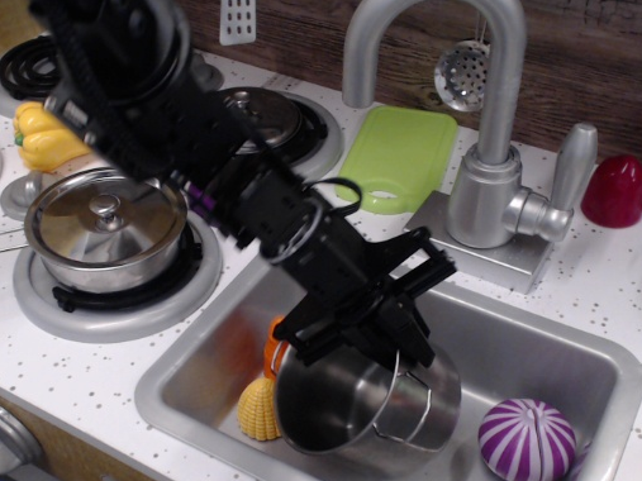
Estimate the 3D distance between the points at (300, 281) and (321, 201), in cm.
4.4
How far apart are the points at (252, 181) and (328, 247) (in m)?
0.049
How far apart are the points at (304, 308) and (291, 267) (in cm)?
4.1
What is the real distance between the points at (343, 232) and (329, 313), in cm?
4.3
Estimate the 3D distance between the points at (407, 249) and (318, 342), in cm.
7.4
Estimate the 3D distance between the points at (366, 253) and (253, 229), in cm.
7.5
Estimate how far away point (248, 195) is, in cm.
35.5
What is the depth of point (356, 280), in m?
0.388
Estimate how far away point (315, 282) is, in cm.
38.8
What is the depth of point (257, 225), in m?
0.362
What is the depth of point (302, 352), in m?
0.427
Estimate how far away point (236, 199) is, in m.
0.360
